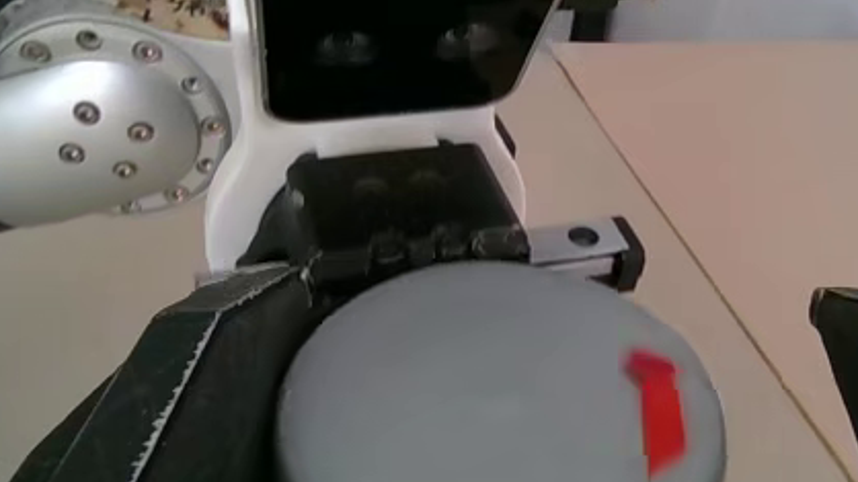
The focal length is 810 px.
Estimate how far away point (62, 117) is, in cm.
18.7
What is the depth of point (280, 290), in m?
0.09
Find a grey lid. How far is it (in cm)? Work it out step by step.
Location: (462, 460)
Opposite edges: (281, 428), (723, 463)
Span in the image = √((723 - 281)² + (463 - 428)²) = 443 px
Physical span ≈ 4.5 cm
Distance = focal length × physical span / span in the image = 810 × 4.5 / 443 = 8.2 cm
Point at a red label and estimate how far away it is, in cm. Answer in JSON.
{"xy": [649, 370], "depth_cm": 9.1}
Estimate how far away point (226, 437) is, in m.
0.07
